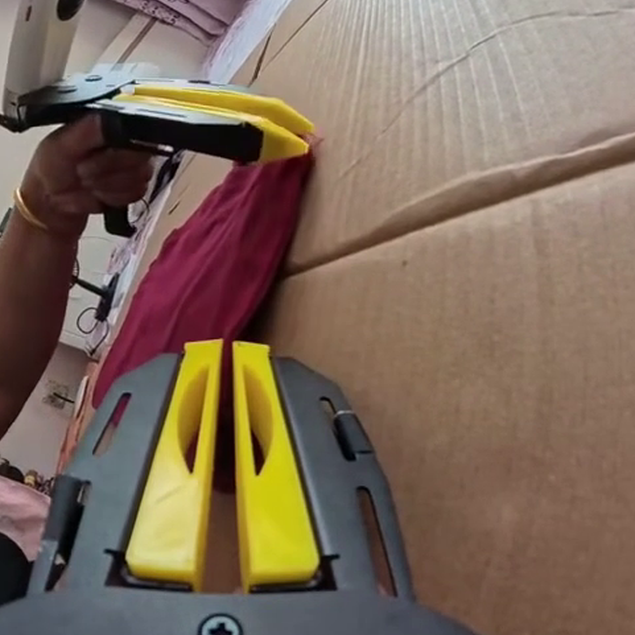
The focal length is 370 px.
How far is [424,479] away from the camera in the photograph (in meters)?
0.15

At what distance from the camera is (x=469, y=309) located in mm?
174

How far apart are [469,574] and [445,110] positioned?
0.871 feet

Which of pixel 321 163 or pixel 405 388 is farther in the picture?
pixel 321 163

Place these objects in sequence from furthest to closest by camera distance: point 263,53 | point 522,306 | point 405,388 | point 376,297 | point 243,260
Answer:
1. point 263,53
2. point 243,260
3. point 376,297
4. point 405,388
5. point 522,306

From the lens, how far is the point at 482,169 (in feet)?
0.64

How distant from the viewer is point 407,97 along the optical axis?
0.914 feet

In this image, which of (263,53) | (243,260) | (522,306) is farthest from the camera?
(263,53)

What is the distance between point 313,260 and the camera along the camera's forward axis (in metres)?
0.30

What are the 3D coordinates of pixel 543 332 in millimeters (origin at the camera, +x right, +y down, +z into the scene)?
(94, 4, 142)

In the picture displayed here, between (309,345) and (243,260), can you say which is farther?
(243,260)

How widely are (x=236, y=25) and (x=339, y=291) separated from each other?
2944 millimetres

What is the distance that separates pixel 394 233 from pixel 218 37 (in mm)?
3628

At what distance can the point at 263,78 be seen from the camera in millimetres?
781

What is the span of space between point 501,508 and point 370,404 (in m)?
0.09

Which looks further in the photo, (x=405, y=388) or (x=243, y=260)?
(x=243, y=260)

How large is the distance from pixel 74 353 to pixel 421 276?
7.263ft

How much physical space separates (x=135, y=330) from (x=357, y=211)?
1.804ft

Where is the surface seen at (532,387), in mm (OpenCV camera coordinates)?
(87, 25, 137)

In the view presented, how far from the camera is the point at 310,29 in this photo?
63.4 centimetres

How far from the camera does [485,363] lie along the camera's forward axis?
0.16m

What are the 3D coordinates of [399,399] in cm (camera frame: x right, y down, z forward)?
(4.2, 4.0, 18.5)

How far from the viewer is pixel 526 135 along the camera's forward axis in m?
0.18
